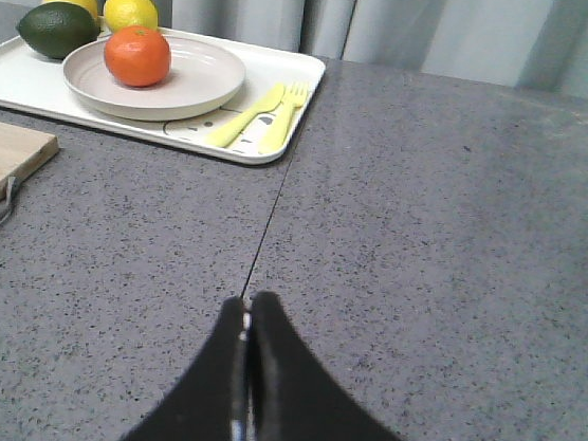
If the robot was trying to centre the tray at x=8, y=76, did its aim overshoot to the left?
No.
Suppose a sheet of paper hides the photo's right half. Would most of the tray at x=8, y=76 be hidden?
No.
